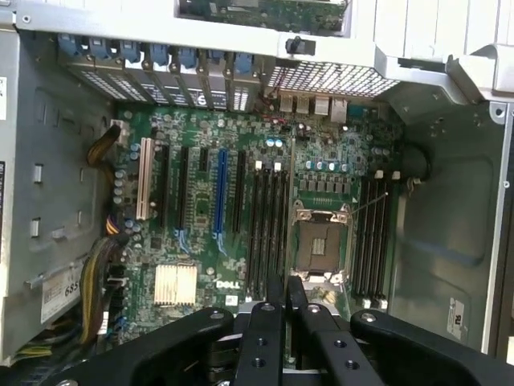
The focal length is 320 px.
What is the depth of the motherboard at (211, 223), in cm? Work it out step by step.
True size ~ 27.5 cm
Endpoints: (108, 223), (358, 223)
Apparent size = 358 - 108 = 250 px
Depth = focal length * true size / apparent size = 320 * 27.5 / 250 = 35.2 cm
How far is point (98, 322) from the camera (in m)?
0.281
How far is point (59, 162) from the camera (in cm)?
24.8
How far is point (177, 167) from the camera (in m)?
0.349
